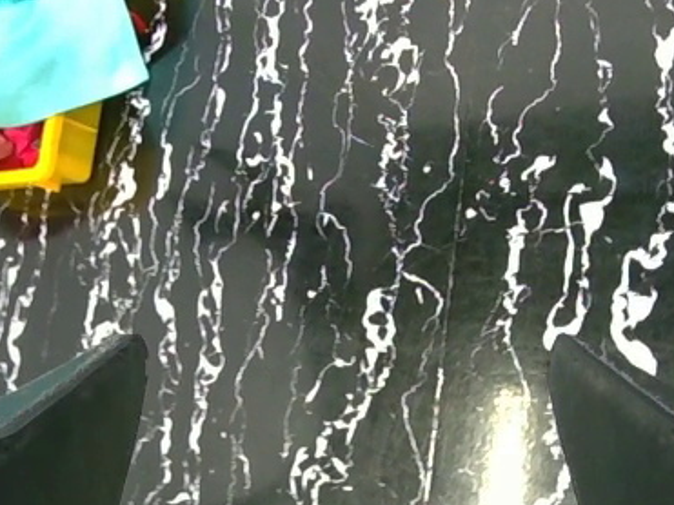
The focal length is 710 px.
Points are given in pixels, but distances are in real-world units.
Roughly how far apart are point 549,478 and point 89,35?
558 mm

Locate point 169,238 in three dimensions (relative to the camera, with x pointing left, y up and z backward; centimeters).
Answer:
(14.8, 1.2, -63.4)

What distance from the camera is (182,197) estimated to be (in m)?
0.635

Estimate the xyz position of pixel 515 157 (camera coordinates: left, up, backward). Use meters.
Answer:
(-0.116, 0.062, -0.463)

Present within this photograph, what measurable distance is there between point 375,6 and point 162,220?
264 millimetres

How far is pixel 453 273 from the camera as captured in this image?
472 millimetres

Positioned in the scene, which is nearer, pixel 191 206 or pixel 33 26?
pixel 191 206

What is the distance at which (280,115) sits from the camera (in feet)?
1.929

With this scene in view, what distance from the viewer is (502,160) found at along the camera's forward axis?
467mm

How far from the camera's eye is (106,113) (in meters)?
0.726

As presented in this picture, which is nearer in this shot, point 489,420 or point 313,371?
point 489,420

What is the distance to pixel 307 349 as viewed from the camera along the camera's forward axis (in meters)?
0.526

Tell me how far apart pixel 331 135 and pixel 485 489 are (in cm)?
28.2

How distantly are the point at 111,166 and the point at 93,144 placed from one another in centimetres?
3.6

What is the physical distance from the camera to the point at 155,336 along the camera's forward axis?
62.0 cm

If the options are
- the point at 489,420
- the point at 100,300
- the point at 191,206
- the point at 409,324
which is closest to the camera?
the point at 489,420

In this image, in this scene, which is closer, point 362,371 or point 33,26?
point 362,371

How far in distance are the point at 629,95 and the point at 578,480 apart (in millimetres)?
353

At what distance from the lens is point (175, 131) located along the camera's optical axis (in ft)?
2.162

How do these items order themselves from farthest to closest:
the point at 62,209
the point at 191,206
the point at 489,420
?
the point at 62,209, the point at 191,206, the point at 489,420

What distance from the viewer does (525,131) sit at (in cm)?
46.2

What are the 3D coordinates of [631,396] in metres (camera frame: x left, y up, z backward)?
(-0.045, -0.022, -0.107)

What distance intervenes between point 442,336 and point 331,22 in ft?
0.903
